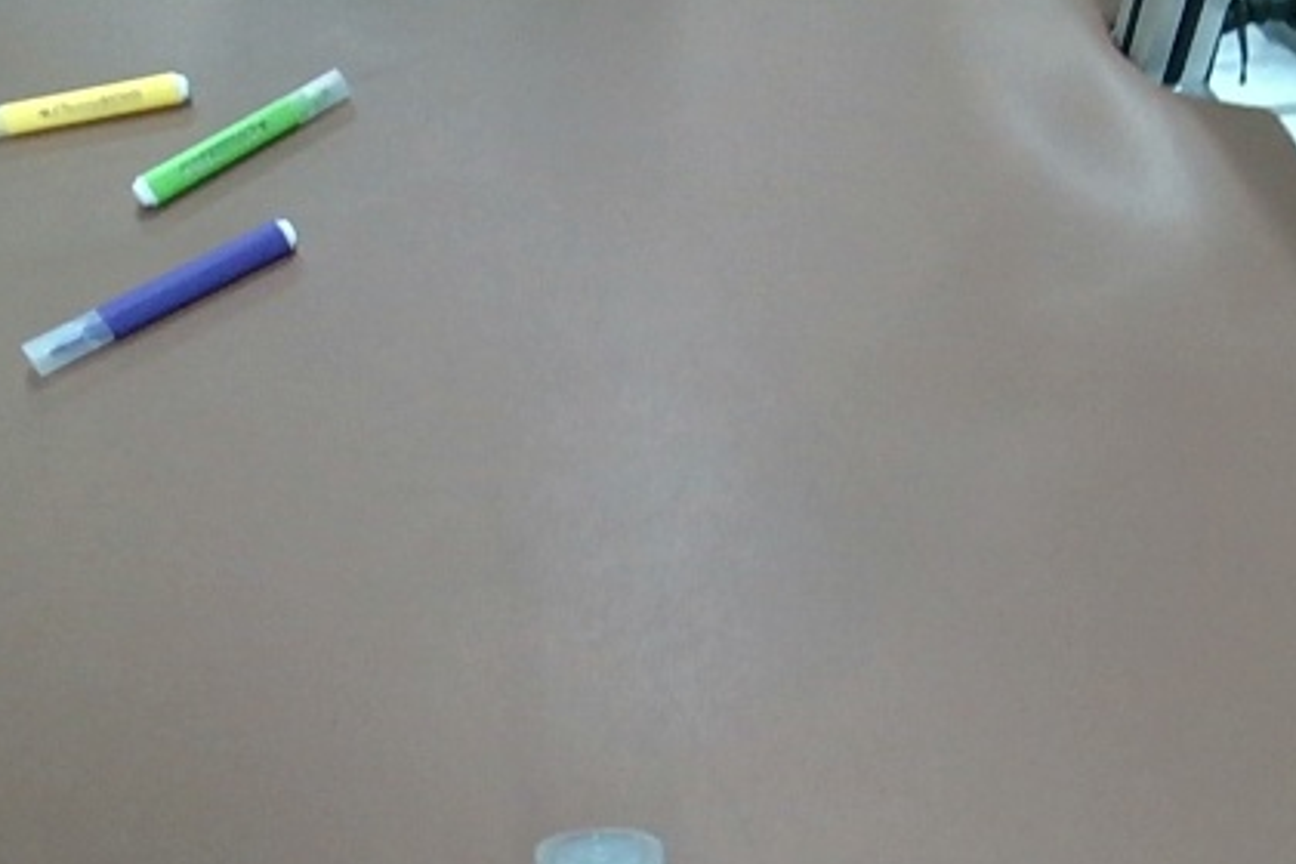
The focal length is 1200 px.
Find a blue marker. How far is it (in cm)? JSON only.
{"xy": [270, 242], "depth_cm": 56.0}
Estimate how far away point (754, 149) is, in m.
0.61
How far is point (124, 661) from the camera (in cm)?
42.5
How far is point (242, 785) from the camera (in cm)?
39.3
